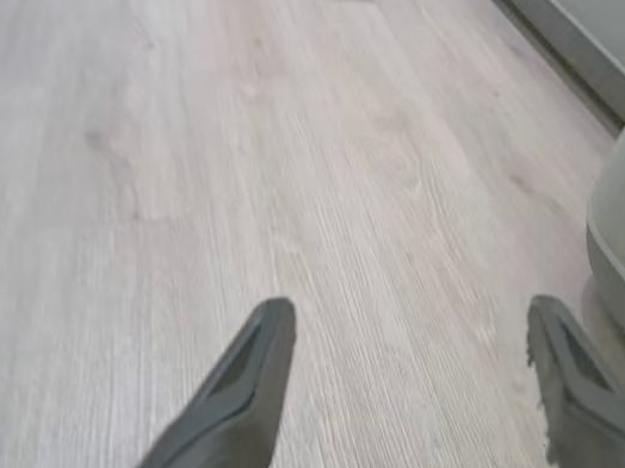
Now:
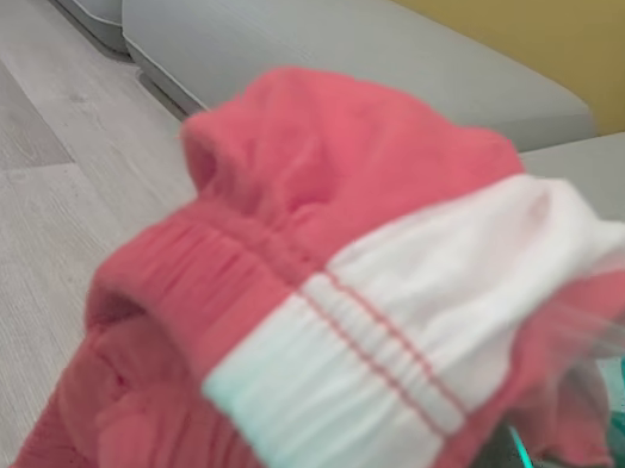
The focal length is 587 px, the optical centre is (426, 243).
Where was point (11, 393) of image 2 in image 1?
[303, 193]
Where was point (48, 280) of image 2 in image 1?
[343, 100]
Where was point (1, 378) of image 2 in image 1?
[296, 177]
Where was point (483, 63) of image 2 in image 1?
out of view
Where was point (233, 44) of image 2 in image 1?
out of view
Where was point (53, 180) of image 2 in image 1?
[353, 13]
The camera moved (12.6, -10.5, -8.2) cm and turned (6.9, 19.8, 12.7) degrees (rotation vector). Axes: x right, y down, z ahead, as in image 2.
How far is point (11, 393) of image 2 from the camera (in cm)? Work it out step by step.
Same point in image 1: (303, 193)
Lens distortion: too large to triangulate
Estimated depth ≈ 71.3 cm
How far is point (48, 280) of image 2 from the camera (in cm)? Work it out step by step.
Same point in image 1: (343, 100)
Lens distortion: small
Corrected for the turn = (343, 100) rotated by (-6.9, -19.8, -12.7) degrees = (96, 208)
Shift in y = 208 - 280 = -72 px
Pixels from centre = 208 - 243 = -35 px
Depth = (focal length * move down - pixels from centre * move ahead) / shift = (587 * (-10.5) - (-35) * (-8.2)) / (-72) = (-6163.5 - 287) / (-72) = -6450.5 / (-72) = 89.6 cm
